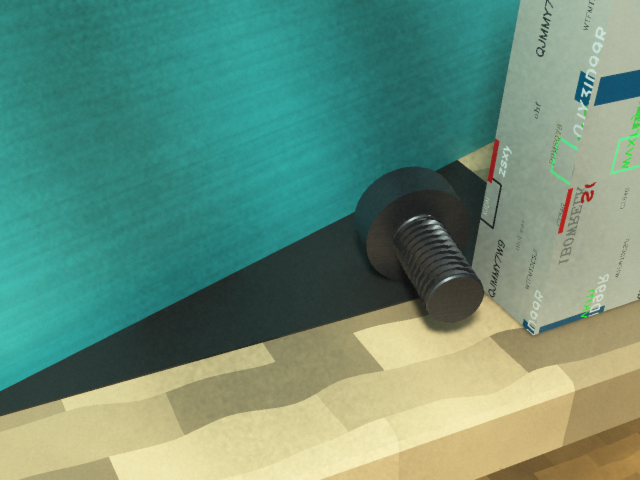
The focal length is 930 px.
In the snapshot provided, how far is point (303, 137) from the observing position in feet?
1.078

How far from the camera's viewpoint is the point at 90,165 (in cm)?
26.4

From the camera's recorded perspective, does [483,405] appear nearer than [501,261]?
Yes

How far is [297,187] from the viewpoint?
0.338 metres

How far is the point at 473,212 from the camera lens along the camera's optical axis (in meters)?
0.377

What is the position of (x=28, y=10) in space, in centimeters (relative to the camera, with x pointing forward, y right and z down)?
(22.9, -7.1, -5.6)

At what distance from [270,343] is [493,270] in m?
0.082

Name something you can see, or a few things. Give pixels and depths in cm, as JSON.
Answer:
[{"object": "bolt", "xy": [420, 239], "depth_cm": 30.8}]

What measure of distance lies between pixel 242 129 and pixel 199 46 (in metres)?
0.037

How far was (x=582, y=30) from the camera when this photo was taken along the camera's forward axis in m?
0.261

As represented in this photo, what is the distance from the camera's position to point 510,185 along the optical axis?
305mm

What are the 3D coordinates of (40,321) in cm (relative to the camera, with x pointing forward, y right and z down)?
(27.6, -8.2, 2.4)

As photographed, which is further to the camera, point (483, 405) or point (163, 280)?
point (163, 280)

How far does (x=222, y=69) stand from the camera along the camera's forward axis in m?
0.286

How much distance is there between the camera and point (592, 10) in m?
0.256

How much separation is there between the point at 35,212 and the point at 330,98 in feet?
0.386

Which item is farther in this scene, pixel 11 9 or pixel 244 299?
pixel 244 299

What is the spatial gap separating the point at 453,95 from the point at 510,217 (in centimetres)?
9.6
